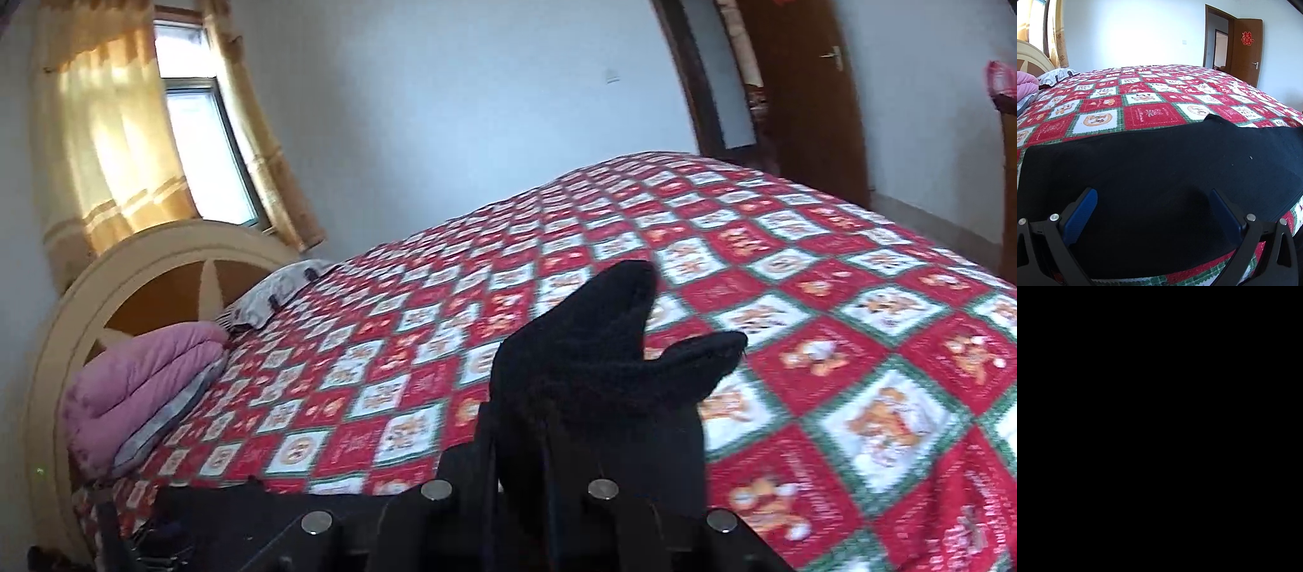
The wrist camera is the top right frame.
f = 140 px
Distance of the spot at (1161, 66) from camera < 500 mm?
No

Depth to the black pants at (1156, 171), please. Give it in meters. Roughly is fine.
Approx. 0.12 m

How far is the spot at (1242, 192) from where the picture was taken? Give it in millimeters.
Approx. 112 mm

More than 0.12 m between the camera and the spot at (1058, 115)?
Yes

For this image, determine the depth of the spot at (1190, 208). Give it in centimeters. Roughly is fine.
Approx. 10 cm

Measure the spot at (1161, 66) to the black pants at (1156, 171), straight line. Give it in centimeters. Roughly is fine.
Approx. 135 cm

